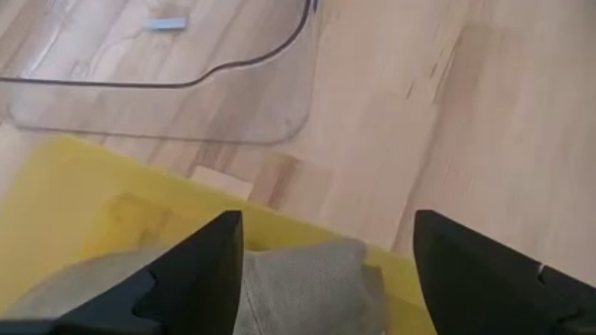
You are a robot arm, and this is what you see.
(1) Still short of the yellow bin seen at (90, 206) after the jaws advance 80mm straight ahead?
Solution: Yes.
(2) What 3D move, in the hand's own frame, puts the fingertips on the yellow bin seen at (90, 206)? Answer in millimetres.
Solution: left 143 / down 79 / forward 174
